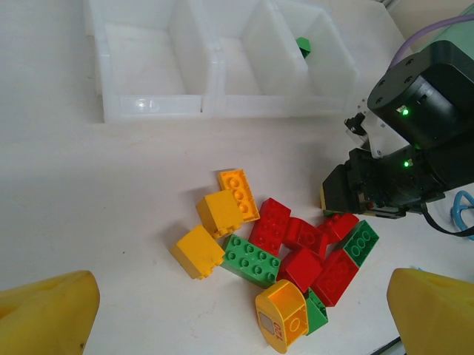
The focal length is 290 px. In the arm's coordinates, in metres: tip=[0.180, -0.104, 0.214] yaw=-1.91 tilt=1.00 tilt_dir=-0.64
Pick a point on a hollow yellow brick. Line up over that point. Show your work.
Hollow yellow brick: at (218, 210)
Where the gripper would land: (146, 313)
Error right in the picture ~ 0.054 m
Error up in the picture ~ 0.096 m
Picture right, in the arm's axes = (cos(yaw), sin(yaw)) = (cos(-1.91), sin(-1.91)) = (-0.333, -0.943)
Picture up, in the arm's axes = (-sin(yaw), cos(yaw)) = (0.943, -0.333)
Move = error right * picture right + error up * picture up = 0.054 * (-0.333, -0.943) + 0.096 * (0.943, -0.333) = (0.073, -0.083) m
Goal = tip + move = (0.180, -0.104) + (0.073, -0.083) = (0.253, -0.187) m
Distance to move = sqrt(0.073**2 + (-0.083)**2) = 0.111 m
Lined up before the move (within 0.02 m)? 0.111 >= 0.02, so no
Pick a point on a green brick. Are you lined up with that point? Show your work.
Green brick: at (246, 260)
Where the gripper would land: (146, 313)
Error right in the picture ~ 0.090 m
Error up in the picture ~ 0.051 m
Picture right, in the arm's axes = (cos(yaw), sin(yaw)) = (cos(-1.91), sin(-1.91)) = (-0.333, -0.943)
Picture up, in the arm's axes = (-sin(yaw), cos(yaw)) = (0.943, -0.333)
Move = error right * picture right + error up * picture up = 0.090 * (-0.333, -0.943) + 0.051 * (0.943, -0.333) = (0.018, -0.102) m
Goal = tip + move = (0.180, -0.104) + (0.018, -0.102) = (0.198, -0.206) m
Distance to move = sqrt(0.018**2 + (-0.102)**2) = 0.104 m
Lined up (within 0.02 m)? 0.104 >= 0.02, so no
